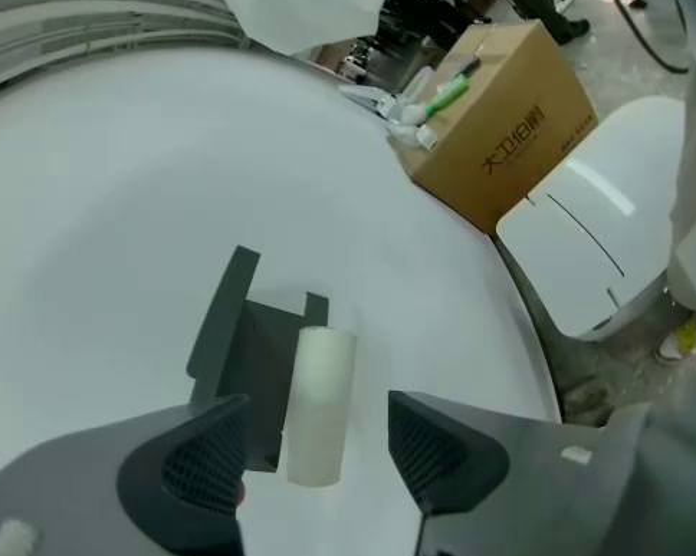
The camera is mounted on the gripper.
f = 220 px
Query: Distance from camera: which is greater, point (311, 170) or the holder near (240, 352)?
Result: point (311, 170)
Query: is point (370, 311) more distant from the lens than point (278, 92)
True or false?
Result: false
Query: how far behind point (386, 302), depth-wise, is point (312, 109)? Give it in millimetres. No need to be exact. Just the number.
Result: 492
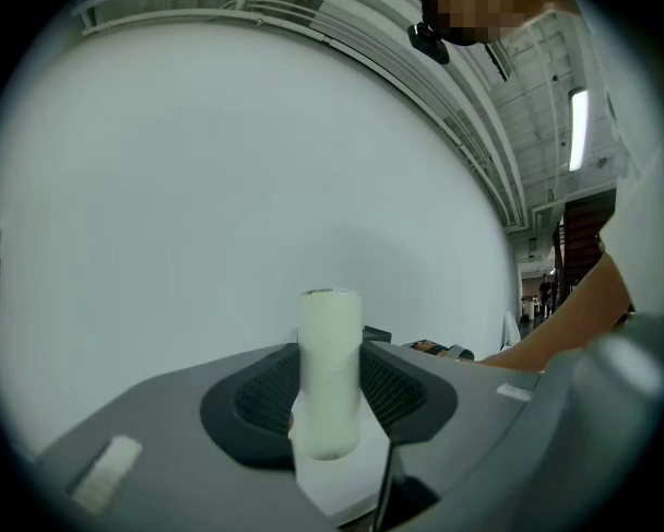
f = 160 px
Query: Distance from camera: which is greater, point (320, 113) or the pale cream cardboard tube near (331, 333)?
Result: point (320, 113)
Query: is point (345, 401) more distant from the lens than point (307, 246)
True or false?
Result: false
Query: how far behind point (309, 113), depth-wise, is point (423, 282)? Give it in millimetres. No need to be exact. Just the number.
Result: 152
